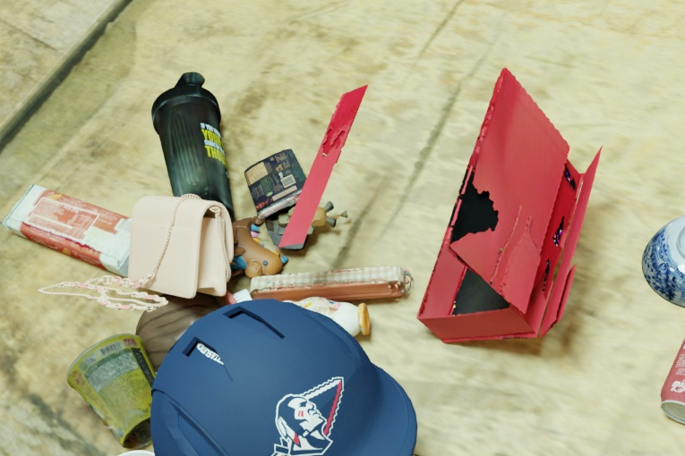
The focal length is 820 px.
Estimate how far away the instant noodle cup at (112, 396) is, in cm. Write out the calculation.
Opposite edges: (127, 333), (127, 449)
Physical size ≈ 13.3 cm
Size in pixels = 449 − 333 = 116 px
Distance from the camera = focal length × physical size ÷ size in pixels = 820 × 13.3 ÷ 116 = 94.0 cm
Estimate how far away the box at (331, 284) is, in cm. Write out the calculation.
Opposite edges: (249, 287), (411, 282)
Physical size ≈ 18.9 cm
Size in pixels = √((411 − 249)² + (287 − 282)²) = 162 px
Distance from the camera = focal length × physical size ÷ size in pixels = 820 × 18.9 ÷ 162 = 95.7 cm
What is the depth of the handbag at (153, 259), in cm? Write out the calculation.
Opposite edges: (39, 288), (228, 276)
Physical size ≈ 21.8 cm
Size in pixels = √((228 − 39)² + (288 − 276)²) = 189 px
Distance from the camera = focal length × physical size ÷ size in pixels = 820 × 21.8 ÷ 189 = 94.6 cm
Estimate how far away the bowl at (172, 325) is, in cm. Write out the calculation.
Opposite edges: (152, 366), (224, 298)
Physical size ≈ 12.2 cm
Size in pixels = √((224 − 152)² + (366 − 298)²) = 99 px
Distance from the camera = focal length × physical size ÷ size in pixels = 820 × 12.2 ÷ 99 = 101.1 cm
